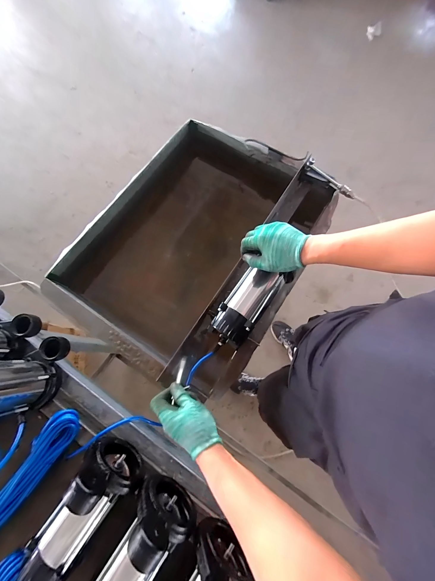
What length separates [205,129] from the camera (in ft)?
2.637

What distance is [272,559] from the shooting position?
27.6cm

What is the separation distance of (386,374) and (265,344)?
111.1 cm

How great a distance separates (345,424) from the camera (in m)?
0.261

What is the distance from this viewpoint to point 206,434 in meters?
0.392

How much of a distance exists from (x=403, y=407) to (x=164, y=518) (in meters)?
0.433

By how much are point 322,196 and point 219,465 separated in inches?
32.52

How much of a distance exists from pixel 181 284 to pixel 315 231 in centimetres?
48.5

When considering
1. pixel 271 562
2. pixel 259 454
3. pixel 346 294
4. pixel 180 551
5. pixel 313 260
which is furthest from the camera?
pixel 346 294

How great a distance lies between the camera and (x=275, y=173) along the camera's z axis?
2.582 feet

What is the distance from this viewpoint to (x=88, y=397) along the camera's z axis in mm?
549

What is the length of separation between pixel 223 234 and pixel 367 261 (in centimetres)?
49.8

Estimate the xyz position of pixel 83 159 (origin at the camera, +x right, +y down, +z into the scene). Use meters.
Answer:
(-1.098, -1.069, 1.902)

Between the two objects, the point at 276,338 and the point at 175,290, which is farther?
the point at 276,338

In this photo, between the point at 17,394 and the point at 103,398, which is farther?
the point at 103,398

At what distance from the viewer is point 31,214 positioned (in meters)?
1.800

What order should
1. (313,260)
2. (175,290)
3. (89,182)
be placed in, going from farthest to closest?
(89,182) > (175,290) > (313,260)

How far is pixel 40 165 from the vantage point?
6.323 ft

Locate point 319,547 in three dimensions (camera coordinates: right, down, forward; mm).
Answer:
(126, 318, 288)

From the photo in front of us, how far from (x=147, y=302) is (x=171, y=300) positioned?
0.295ft

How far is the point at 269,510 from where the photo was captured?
0.315 metres

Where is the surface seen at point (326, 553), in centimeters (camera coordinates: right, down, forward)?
(13.2, 32.0, 28.3)

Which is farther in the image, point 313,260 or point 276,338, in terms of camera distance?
point 276,338
